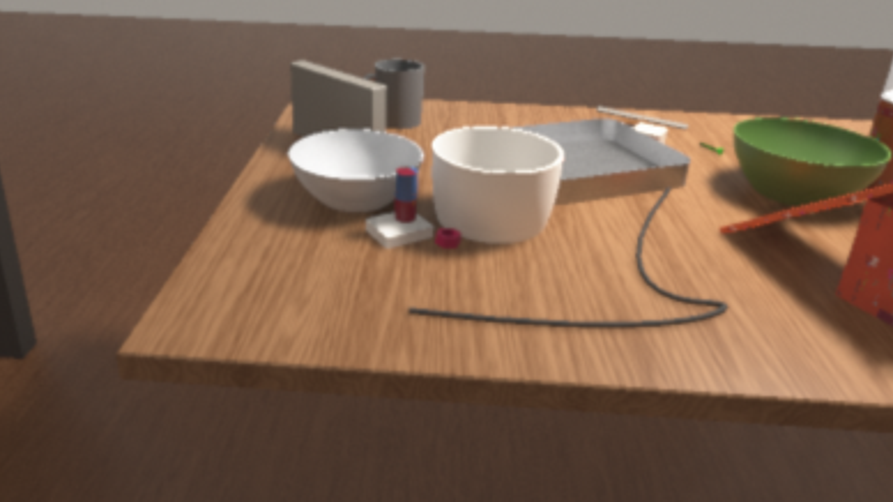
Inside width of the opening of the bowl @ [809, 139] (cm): 18.1 centimeters
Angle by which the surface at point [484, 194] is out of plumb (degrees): 2 degrees
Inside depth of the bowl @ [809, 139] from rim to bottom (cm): 7.1 centimeters
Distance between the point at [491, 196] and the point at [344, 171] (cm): 25.5 centimeters
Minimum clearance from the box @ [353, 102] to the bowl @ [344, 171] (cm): 2.4 centimeters
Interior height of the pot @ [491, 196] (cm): 8.9 centimeters
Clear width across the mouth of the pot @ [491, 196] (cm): 14.6 centimeters
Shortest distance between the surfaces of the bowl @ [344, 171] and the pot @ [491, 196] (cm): 1.7 centimeters
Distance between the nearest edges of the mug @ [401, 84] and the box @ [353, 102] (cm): 8.0 centimeters
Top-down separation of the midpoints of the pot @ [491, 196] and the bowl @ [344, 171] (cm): 17.7 centimeters
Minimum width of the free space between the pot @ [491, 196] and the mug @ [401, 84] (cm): 25.6 centimeters
